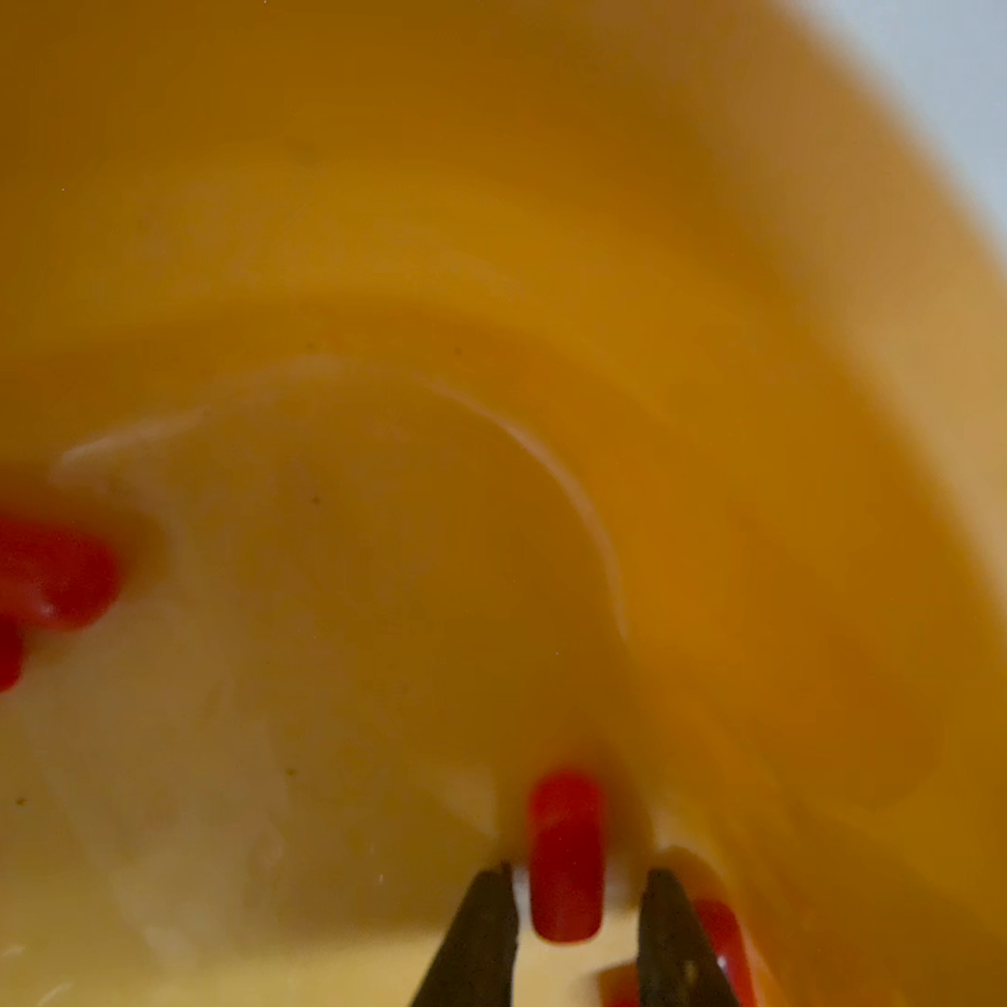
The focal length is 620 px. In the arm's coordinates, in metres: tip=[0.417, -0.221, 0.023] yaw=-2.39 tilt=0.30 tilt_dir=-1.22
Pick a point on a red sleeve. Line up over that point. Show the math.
Red sleeve: pixel (565, 833)
Where the gripper would land: (578, 901)
Offset right in the image ≈ -0.003 m
Offset up in the image ≈ 0.013 m
Image right, in the arm's axes = (cos(yaw), sin(yaw)) = (cos(-2.39), sin(-2.39)) = (-0.731, -0.683)
Image up, in the arm's axes = (-sin(yaw), cos(yaw)) = (0.683, -0.731)
Move = offset right × image right + offset up × image up = -0.003 × (-0.731, -0.683) + 0.013 × (0.683, -0.731) = (0.011, -0.007) m
New position = tip + move = (0.417, -0.221) + (0.011, -0.007) = (0.428, -0.228) m
Length of the move = √(0.011² + (-0.007)²) = 0.013 m
Lined up to begin with (within 0.02 m)? 0.013 < 0.02, so yes
